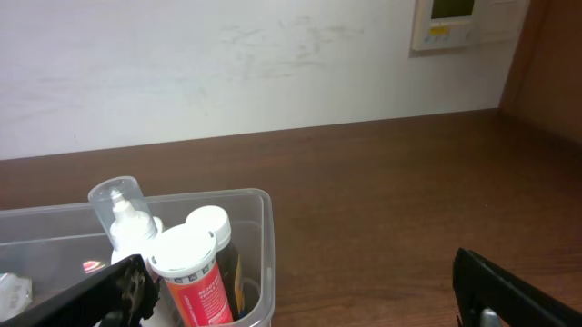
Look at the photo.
What distance lies between the container @ x=47, y=250 and the tips of the gripper? Give it in inches. 11.5
